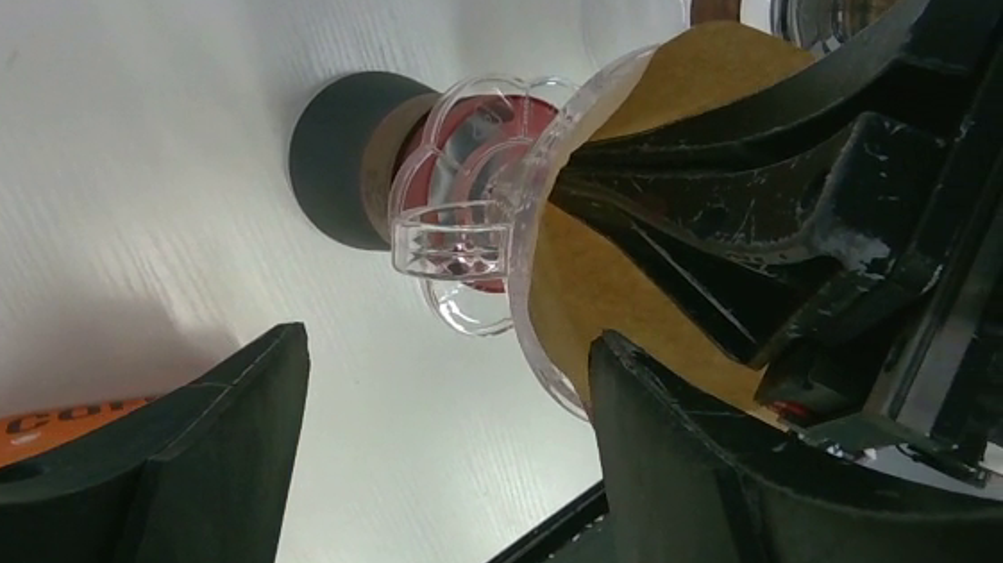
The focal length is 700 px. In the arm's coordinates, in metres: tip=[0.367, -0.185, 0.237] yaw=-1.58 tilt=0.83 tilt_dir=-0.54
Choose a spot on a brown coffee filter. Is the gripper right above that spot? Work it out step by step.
Brown coffee filter: pixel (587, 288)
Going straight down, the gripper lands at: (235, 230)
Error right in the image ~ 0.049 m
Error up in the image ~ 0.004 m
Image right, in the arm's axes = (cos(yaw), sin(yaw)) = (cos(-1.58), sin(-1.58)) = (-0.009, -1.000)
Image up, in the arm's axes = (-sin(yaw), cos(yaw)) = (1.000, -0.009)
Move = error right * image right + error up * image up = 0.049 * (-0.009, -1.000) + 0.004 * (1.000, -0.009) = (0.004, -0.049) m
Target = tip + move = (0.367, -0.185) + (0.004, -0.049) = (0.371, -0.234) m
Length of the move = sqrt(0.004**2 + (-0.049)**2) = 0.049 m
Lined up (within 0.02 m)? 0.049 >= 0.02, so no
